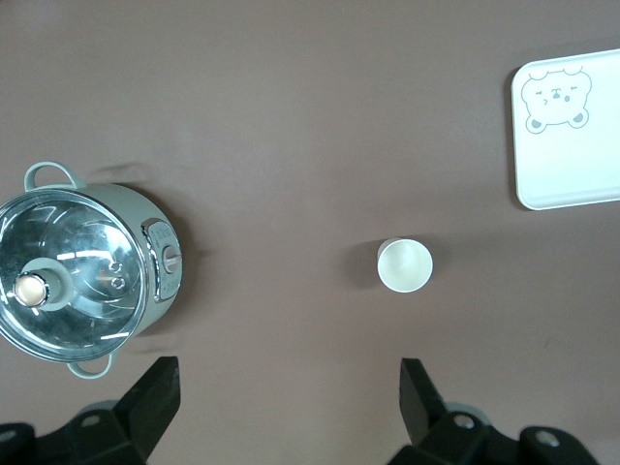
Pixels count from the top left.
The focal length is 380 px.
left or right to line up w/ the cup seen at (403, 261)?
Right.
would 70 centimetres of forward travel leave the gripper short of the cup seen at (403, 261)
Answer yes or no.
No.
